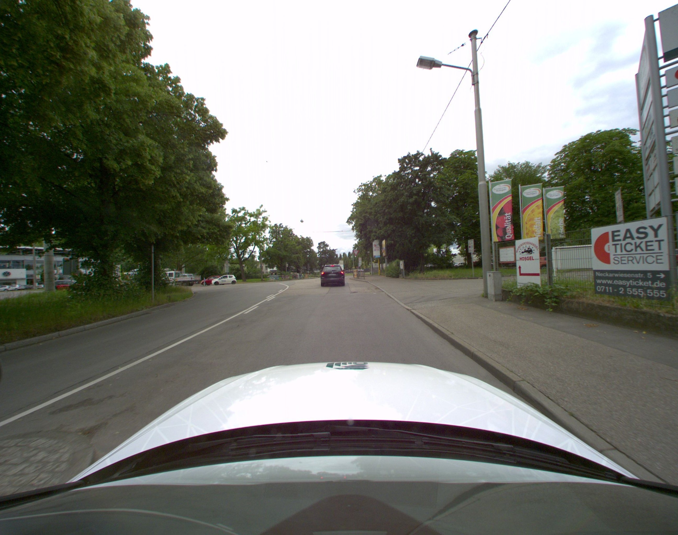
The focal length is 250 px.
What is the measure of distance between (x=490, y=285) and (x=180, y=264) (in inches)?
2607

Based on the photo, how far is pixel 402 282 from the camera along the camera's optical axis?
1859 cm

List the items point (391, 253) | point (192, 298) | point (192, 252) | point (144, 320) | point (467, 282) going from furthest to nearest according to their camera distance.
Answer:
point (192, 252) > point (391, 253) > point (192, 298) > point (467, 282) > point (144, 320)

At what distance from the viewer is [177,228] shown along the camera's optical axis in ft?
52.0

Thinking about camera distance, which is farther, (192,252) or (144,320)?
(192,252)

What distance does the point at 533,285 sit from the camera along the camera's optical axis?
6534mm

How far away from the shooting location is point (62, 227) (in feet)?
36.2

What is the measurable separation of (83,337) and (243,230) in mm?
38013

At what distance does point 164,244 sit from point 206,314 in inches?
615

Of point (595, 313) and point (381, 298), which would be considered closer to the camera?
point (595, 313)

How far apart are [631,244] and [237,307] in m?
11.5

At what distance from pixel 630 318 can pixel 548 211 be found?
25.2 m

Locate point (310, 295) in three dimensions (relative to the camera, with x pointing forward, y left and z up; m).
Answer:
(13.17, 1.73, -1.51)

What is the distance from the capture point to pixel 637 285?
4326mm

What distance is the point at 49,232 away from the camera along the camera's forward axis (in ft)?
37.3

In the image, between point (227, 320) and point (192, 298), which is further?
point (192, 298)

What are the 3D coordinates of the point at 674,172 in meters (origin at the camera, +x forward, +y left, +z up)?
(4.43, -5.77, 1.62)

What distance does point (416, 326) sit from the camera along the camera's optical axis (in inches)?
245

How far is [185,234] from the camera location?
756 inches

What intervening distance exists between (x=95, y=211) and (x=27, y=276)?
108 m

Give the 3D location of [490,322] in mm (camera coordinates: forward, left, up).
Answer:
(5558, -3204, -1219)

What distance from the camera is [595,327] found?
4541 mm

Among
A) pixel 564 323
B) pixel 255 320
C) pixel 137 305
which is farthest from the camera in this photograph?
pixel 137 305
